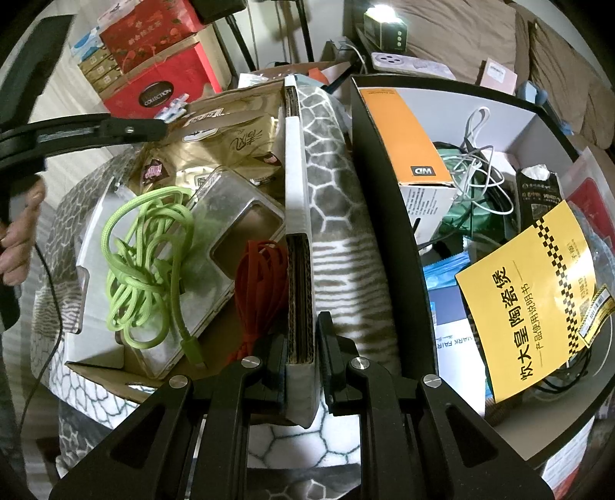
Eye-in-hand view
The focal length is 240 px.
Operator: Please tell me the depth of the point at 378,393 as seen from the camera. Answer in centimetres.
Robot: 6.2 centimetres
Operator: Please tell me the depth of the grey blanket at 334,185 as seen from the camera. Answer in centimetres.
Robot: 18.5 centimetres
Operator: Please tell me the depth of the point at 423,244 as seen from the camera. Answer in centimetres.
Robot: 16.9 centimetres
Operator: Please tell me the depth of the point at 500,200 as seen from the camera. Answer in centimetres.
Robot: 15.3 centimetres
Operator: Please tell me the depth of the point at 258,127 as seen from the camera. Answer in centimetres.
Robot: 14.8 centimetres
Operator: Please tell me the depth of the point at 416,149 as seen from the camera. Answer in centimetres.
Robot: 13.0 centimetres
